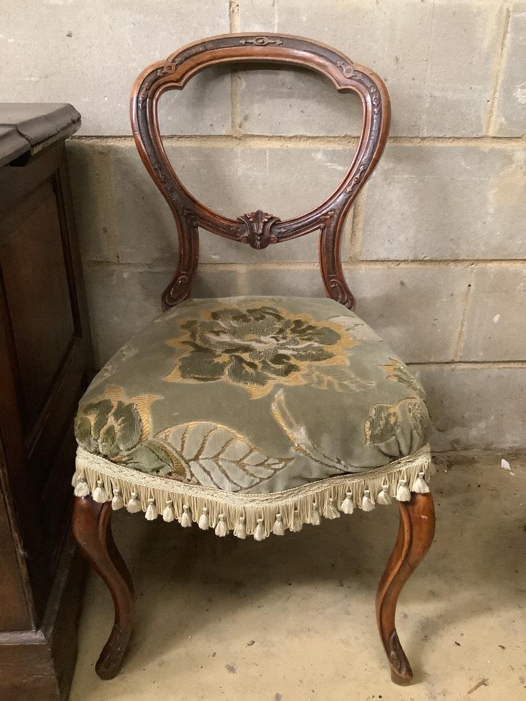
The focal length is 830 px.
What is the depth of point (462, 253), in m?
1.54
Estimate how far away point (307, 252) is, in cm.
151.7
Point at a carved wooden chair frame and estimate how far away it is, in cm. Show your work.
Location: (259, 239)
Edges: (259, 37), (392, 676)
Apparent span = √((392 − 259)² + (676 − 37)²) = 653 px
Physical span ≈ 101.6 cm
Depth = focal length × physical span ÷ apparent span = 830 × 101.6 ÷ 653 = 129.1 cm
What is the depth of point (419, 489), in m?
1.09
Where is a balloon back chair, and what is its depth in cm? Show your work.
Location: (255, 377)
Edges: (112, 676), (269, 33)
Apparent span = √((269 − 112)² + (676 − 33)²) = 662 px
Physical span ≈ 86.8 cm
Depth = focal length × physical span ÷ apparent span = 830 × 86.8 ÷ 662 = 108.8 cm
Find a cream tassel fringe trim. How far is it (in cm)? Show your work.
Location: (250, 506)
Edges: (76, 495), (427, 493)
Apparent span = √((427 − 76)² + (495 − 493)²) = 351 px
Physical span ≈ 45.2 cm
Depth = focal length × physical span ÷ apparent span = 830 × 45.2 ÷ 351 = 106.9 cm
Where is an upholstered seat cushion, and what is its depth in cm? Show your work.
Location: (255, 398)
Edges: (81, 403), (422, 391)
Apparent span = √((422 − 81)² + (403 − 391)²) = 341 px
Physical span ≈ 43.9 cm
Depth = focal length × physical span ÷ apparent span = 830 × 43.9 ÷ 341 = 106.9 cm
